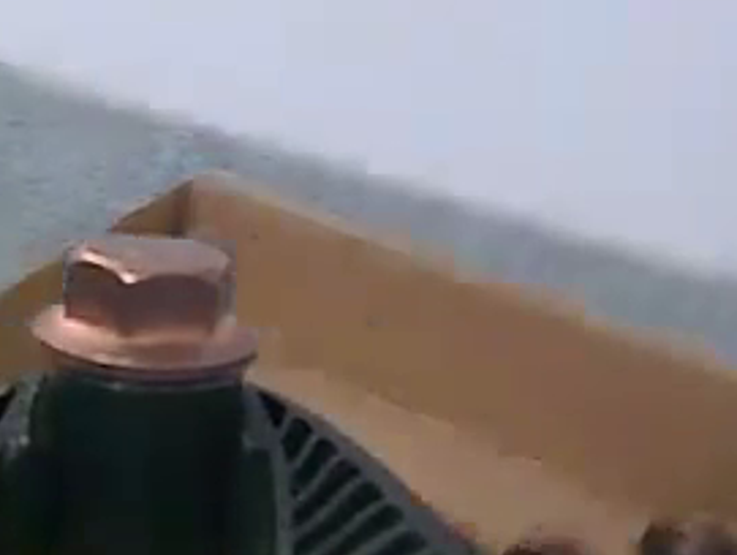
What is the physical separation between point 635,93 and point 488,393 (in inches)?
5.93

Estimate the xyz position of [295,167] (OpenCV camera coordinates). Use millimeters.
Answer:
(-26, -39, 436)

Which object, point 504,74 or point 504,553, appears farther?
point 504,74

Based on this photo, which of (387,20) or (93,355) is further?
(387,20)

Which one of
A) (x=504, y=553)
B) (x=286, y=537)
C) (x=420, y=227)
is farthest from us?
(x=420, y=227)

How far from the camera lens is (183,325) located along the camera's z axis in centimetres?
11.6

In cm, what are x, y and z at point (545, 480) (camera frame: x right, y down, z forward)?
(4.0, 4.6, 29.5)

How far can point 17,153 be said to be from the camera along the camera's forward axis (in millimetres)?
401

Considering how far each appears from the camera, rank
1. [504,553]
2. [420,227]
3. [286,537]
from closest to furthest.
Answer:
1. [286,537]
2. [504,553]
3. [420,227]

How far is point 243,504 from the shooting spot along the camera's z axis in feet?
0.381

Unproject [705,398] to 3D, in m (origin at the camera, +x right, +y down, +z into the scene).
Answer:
(0.071, 0.025, 0.278)

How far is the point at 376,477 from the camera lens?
4.25 inches

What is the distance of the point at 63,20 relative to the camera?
1.489ft

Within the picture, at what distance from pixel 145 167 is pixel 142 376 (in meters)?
0.307

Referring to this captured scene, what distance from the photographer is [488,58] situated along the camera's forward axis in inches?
16.28

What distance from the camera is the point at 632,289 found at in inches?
15.75

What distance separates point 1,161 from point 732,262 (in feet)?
0.791

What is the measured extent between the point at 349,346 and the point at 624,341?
0.065 metres

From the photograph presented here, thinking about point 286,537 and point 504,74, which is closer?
point 286,537

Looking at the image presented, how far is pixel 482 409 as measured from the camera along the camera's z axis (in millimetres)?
298

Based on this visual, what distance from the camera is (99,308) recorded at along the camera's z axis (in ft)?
0.377

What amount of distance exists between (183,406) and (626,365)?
18.4 cm
